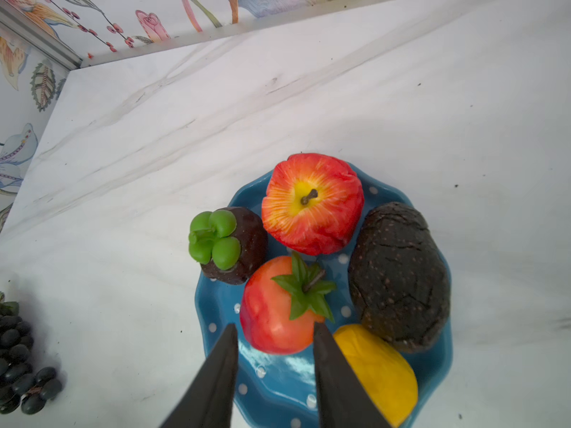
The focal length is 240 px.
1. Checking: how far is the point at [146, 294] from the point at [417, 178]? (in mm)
293 millimeters
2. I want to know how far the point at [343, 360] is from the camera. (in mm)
76 millimeters
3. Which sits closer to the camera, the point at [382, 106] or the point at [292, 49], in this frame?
the point at [382, 106]
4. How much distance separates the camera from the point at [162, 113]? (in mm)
330 millimeters
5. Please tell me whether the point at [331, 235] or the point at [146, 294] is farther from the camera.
the point at [146, 294]
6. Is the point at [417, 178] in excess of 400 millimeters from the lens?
no
